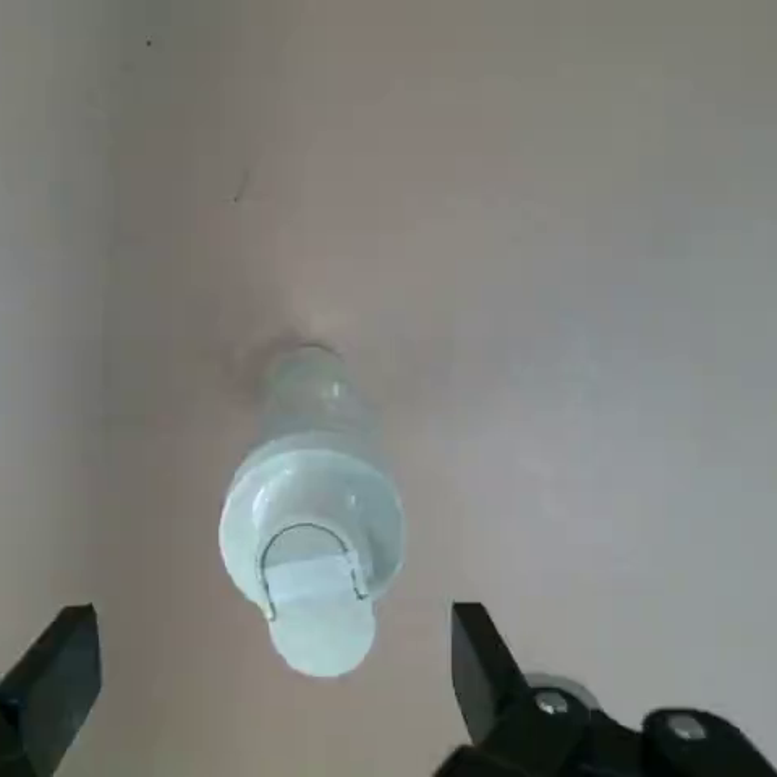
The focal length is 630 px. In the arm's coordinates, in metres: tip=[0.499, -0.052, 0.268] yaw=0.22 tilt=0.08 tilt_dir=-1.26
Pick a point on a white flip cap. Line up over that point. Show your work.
White flip cap: pixel (313, 554)
Going straight down, the gripper lands at: (282, 585)
Gap right in the image ≈ 0.008 m
Gap up in the image ≈ 0.007 m
Image right, in the arm's axes = (cos(yaw), sin(yaw)) = (cos(0.22), sin(0.22)) = (0.976, 0.218)
Image up, in the arm's axes = (-sin(yaw), cos(yaw)) = (-0.218, 0.976)
Move = gap right × image right + gap up × image up = 0.008 × (0.976, 0.218) + 0.007 × (-0.218, 0.976) = (0.006, 0.009) m
New position = tip + move = (0.499, -0.052) + (0.006, 0.009) = (0.505, -0.043) m
Distance to move = √(0.006² + 0.009²) = 0.011 m
Lined up before moving (within 0.02 m)? 0.011 < 0.02, so yes
